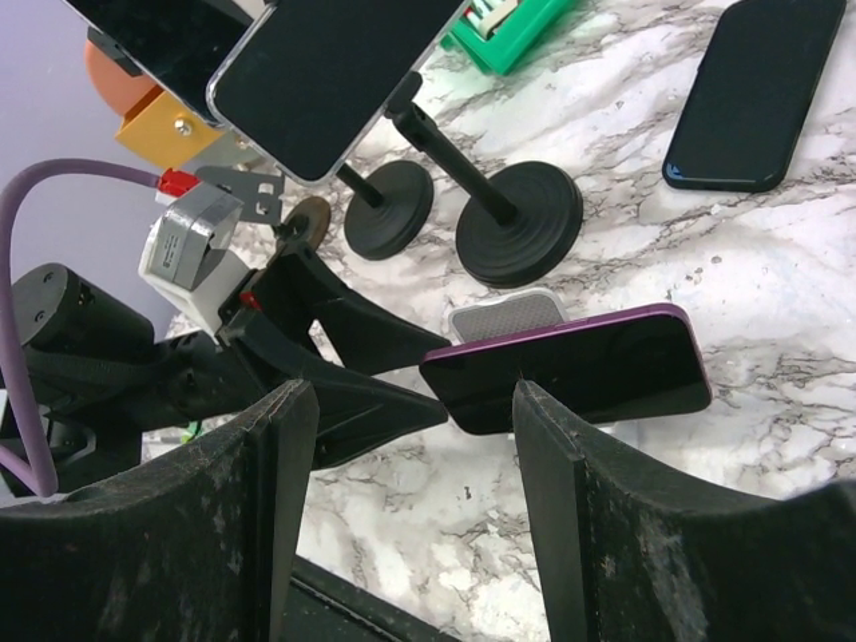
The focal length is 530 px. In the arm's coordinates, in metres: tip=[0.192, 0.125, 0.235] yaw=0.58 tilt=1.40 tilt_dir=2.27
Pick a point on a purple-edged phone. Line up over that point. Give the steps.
Purple-edged phone: pixel (619, 367)
Spot straight below the gripper: (650, 499)
Offset right in the picture ~ 0.021 m, after correcting for the viewing angle (in raw pixels, the point is left of the landing spot)
Offset up in the picture ~ 0.050 m
Picture right, in the arm's axes = (cos(yaw), sin(yaw)) = (cos(0.58), sin(0.58)) = (0.836, 0.548)
Picture up, in the arm's axes = (-sin(yaw), cos(yaw)) = (-0.548, 0.836)
Move = offset right * picture right + offset up * picture up = 0.021 * (0.836, 0.548) + 0.050 * (-0.548, 0.836) = (-0.010, 0.053) m
New position = tip + move = (0.192, 0.125) + (-0.010, 0.053) = (0.182, 0.178) m
Length of the move = sqrt((-0.010)**2 + 0.053**2) = 0.054 m
Lined up before moving (within 0.02 m)? 0.054 >= 0.02, so no
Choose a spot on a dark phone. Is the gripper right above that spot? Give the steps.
Dark phone: pixel (177, 40)
Spot straight below the gripper: (650, 499)
Offset right in the picture ~ -0.151 m
Offset up in the picture ~ 0.251 m
Picture right, in the arm's axes = (cos(yaw), sin(yaw)) = (cos(0.58), sin(0.58)) = (0.836, 0.548)
Picture up, in the arm's axes = (-sin(yaw), cos(yaw)) = (-0.548, 0.836)
Move = offset right * picture right + offset up * picture up = -0.151 * (0.836, 0.548) + 0.251 * (-0.548, 0.836) = (-0.264, 0.127) m
New position = tip + move = (0.192, 0.125) + (-0.264, 0.127) = (-0.072, 0.252) m
Length of the move = sqrt((-0.264)**2 + 0.127**2) = 0.293 m
Lined up (within 0.02 m)? 0.293 >= 0.02, so no
